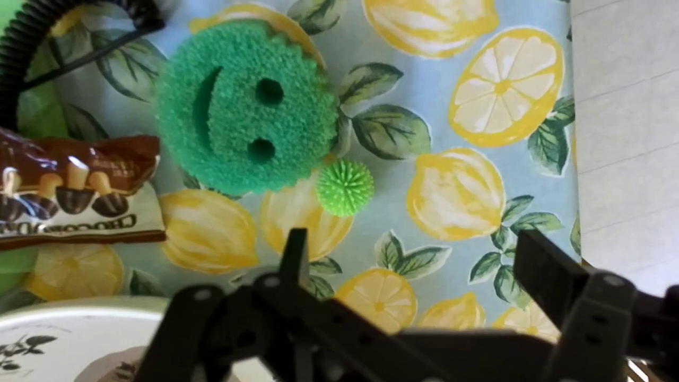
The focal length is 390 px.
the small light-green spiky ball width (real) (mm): 37
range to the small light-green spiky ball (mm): 246
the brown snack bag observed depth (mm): 235
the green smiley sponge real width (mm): 96
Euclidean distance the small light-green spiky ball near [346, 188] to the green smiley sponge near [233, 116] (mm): 80
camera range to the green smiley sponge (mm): 213
